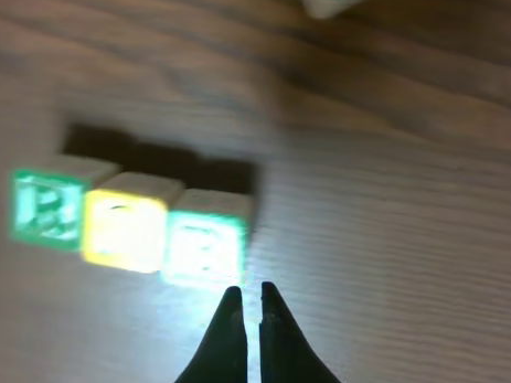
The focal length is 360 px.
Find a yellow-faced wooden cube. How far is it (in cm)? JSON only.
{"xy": [128, 203], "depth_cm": 13.2}
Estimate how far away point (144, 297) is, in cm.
17.7
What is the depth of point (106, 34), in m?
0.148
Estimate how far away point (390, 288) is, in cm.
16.2
